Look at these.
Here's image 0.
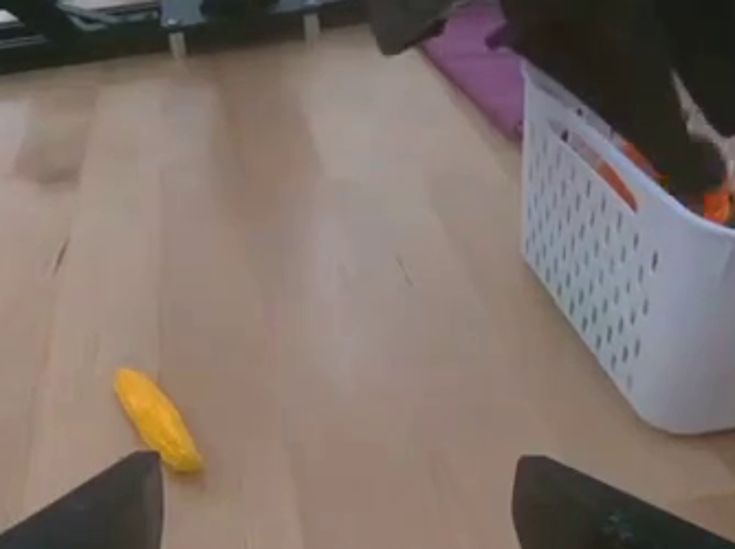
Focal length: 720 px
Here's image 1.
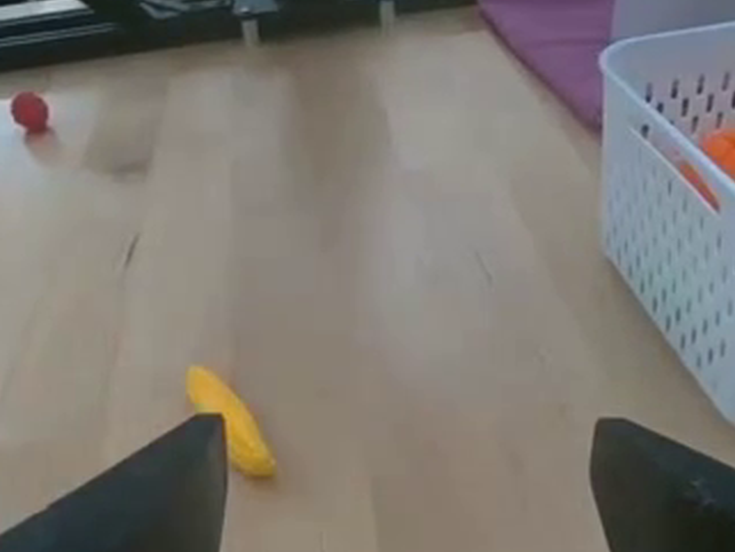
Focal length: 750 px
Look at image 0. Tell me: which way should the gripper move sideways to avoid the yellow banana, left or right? Right.
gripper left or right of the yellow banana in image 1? Right.
